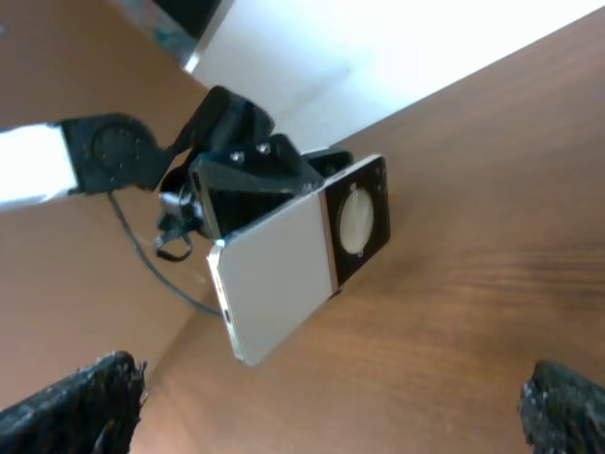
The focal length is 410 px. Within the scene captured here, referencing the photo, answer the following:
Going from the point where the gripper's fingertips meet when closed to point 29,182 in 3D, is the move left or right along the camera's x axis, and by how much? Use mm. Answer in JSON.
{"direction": "left", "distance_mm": 209}

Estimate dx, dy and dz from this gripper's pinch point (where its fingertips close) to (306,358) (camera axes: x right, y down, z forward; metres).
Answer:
(-0.002, 0.121, 0.388)

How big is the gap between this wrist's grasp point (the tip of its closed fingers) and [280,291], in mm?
130

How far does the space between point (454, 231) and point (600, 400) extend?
369 millimetres

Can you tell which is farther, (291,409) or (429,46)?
(429,46)

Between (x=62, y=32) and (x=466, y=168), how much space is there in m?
0.953

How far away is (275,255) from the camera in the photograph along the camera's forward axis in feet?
0.713

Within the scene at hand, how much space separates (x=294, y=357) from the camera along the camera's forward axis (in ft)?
1.658

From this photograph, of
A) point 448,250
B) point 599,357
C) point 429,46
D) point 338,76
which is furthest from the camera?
point 338,76

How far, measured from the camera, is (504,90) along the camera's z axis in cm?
52.6

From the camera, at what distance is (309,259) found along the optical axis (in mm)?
241

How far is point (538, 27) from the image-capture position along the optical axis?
1.759 ft

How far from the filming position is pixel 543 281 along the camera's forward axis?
0.295 metres

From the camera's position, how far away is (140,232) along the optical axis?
3.179 feet

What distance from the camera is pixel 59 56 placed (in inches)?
37.37

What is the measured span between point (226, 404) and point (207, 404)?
60 mm

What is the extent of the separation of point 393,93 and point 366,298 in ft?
1.541

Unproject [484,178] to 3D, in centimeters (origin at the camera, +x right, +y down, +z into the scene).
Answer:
(20.2, -5.4, 43.6)

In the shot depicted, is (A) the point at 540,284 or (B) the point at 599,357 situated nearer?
(B) the point at 599,357

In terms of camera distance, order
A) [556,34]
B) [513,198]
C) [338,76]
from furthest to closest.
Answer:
[338,76] → [556,34] → [513,198]

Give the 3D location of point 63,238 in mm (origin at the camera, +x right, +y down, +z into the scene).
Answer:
(-499, 25, 899)

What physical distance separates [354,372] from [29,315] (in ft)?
2.454

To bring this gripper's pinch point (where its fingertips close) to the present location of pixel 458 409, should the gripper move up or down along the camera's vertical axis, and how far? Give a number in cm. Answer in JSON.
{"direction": "down", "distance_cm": 9.7}

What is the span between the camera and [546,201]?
34.6 cm

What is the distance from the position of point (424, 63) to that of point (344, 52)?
0.155m

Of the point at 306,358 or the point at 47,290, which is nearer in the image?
the point at 306,358

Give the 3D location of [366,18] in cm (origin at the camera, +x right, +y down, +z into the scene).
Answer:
(10.8, -35.0, 67.6)
